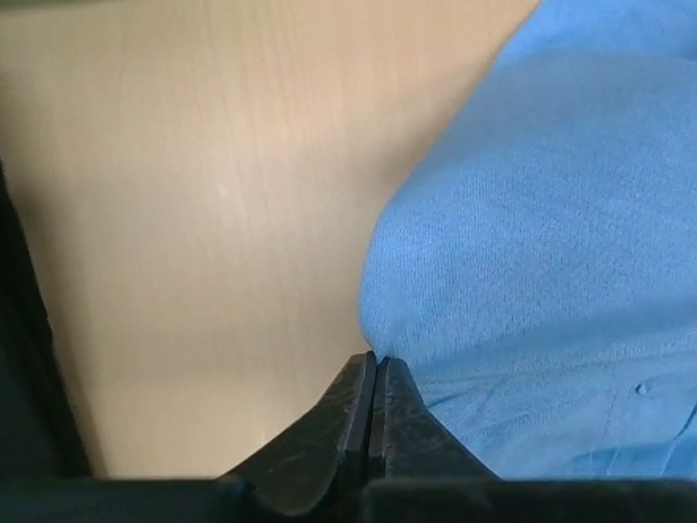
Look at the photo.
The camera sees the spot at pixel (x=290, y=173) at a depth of 204 mm.
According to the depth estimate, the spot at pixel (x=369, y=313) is 153 mm from the camera.
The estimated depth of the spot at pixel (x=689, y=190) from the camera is 163 mm.
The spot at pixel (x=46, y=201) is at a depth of 216 mm.
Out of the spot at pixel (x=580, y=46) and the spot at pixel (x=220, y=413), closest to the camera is the spot at pixel (x=580, y=46).
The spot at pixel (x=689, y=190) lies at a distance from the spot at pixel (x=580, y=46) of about 57 mm.
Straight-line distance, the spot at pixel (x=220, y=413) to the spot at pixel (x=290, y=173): 86 mm.
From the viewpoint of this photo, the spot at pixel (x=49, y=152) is 214 mm away.
